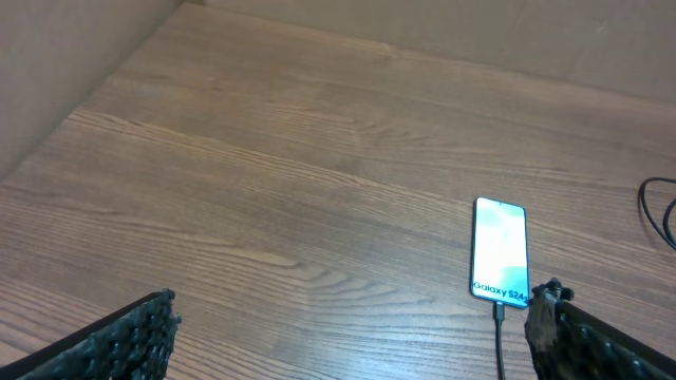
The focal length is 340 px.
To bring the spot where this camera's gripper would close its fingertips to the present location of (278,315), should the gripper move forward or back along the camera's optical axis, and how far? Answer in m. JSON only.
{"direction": "forward", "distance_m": 0.326}

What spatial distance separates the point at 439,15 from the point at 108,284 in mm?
728

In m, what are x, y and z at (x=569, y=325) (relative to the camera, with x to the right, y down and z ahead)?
(0.052, 0.030, 0.076)

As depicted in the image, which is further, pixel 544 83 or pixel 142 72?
pixel 544 83

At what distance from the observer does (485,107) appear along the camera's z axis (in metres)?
0.658

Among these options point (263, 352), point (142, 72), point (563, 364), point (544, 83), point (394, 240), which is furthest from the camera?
point (544, 83)

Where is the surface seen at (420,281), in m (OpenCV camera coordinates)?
(0.109, 0.120, 0.457)

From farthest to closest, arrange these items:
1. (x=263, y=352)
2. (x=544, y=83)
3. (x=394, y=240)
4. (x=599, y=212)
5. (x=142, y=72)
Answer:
1. (x=544, y=83)
2. (x=142, y=72)
3. (x=599, y=212)
4. (x=394, y=240)
5. (x=263, y=352)

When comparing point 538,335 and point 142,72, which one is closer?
point 538,335

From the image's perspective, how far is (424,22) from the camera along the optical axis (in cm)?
70.3

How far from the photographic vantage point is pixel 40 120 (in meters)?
0.550

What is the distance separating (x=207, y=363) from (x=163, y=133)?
37.5cm

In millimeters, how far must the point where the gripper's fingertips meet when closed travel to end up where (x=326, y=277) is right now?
365

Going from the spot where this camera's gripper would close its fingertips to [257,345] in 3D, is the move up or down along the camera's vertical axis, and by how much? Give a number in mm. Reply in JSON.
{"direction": "down", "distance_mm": 148}

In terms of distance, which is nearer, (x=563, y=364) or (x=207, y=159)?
(x=563, y=364)

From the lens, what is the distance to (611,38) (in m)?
0.640

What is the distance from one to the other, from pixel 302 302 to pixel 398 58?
54.3cm

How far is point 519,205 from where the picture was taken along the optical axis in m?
0.535

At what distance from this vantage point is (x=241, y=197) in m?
0.511

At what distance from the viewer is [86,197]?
0.495 meters

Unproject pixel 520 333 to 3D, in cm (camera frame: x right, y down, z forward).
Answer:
(22.7, 17.8, 42.6)

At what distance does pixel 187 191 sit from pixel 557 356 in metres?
0.514

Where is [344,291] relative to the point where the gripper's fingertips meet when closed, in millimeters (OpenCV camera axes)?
(8, 96, 347)

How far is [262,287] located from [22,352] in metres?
0.269

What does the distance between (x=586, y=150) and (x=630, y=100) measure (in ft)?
0.681

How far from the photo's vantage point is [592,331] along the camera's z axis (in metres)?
0.070

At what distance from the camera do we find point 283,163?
1.810 ft
